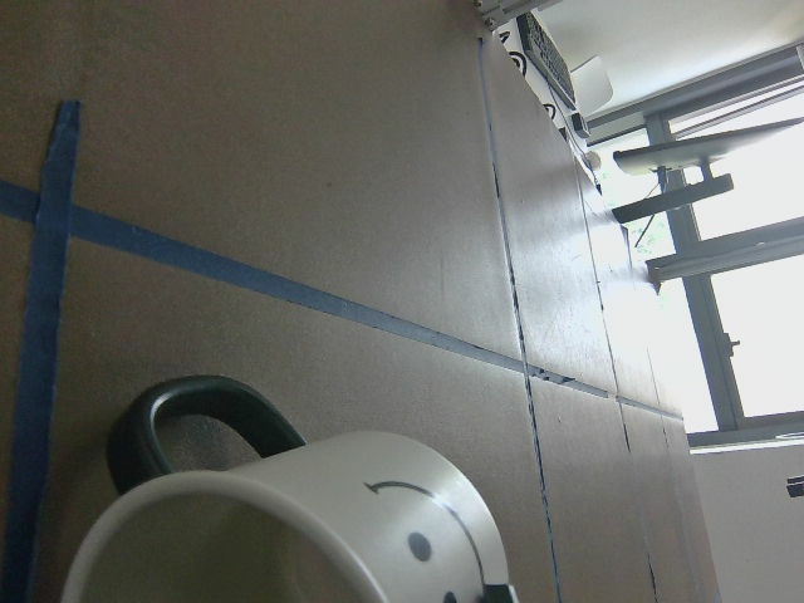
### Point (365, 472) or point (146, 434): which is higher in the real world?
point (365, 472)

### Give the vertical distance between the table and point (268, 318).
0.0in

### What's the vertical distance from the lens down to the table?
6.3in

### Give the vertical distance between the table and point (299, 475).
2.7in

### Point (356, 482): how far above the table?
3.0in

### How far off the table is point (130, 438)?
0.6in

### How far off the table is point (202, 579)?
0.8in

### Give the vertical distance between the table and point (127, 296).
0.0in

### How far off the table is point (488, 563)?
3.6in

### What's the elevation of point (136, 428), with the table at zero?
0.6in

